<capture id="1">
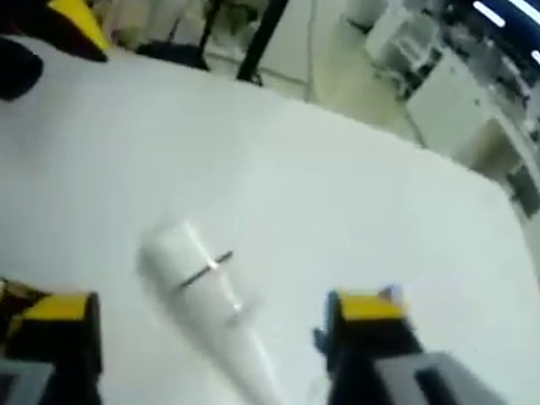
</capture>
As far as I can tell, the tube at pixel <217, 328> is 0.179m from the camera.
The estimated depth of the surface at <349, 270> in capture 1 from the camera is 0.257m.
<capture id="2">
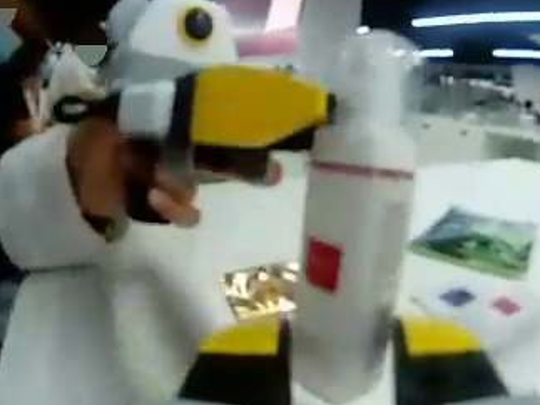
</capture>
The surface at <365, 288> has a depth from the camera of 0.098m.
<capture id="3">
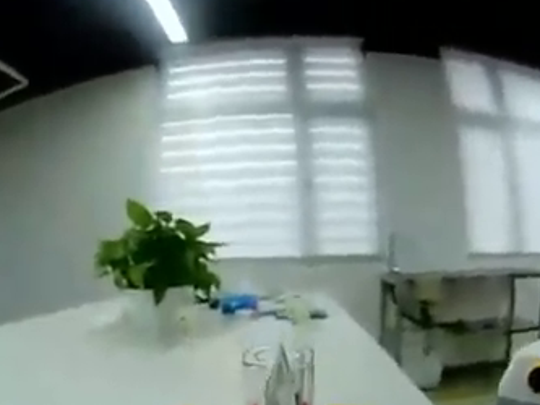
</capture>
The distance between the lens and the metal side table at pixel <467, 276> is 2.085m.
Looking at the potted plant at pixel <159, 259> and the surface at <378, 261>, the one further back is the surface at <378, 261>.
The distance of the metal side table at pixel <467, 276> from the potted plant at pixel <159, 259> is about 2.106m.
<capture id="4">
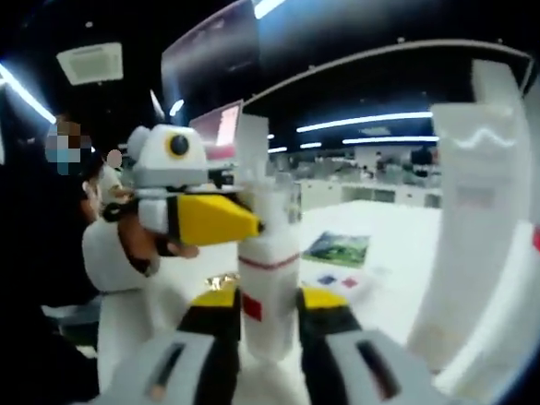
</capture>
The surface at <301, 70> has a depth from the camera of 2.698m.
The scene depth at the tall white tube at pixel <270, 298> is 0.097m.
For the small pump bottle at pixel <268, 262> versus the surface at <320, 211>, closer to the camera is the small pump bottle at pixel <268, 262>.
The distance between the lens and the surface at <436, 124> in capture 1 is 2.314m.
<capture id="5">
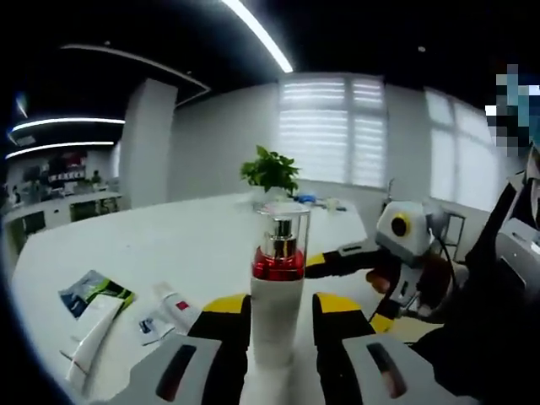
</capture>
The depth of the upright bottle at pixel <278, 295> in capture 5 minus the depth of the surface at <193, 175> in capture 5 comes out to -2.978m.
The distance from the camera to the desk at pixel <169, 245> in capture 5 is 0.414m.
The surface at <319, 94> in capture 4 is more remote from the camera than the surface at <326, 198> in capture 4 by 0.833m.
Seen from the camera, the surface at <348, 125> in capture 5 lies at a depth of 2.141m.
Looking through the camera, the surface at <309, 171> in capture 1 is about 0.304m away.
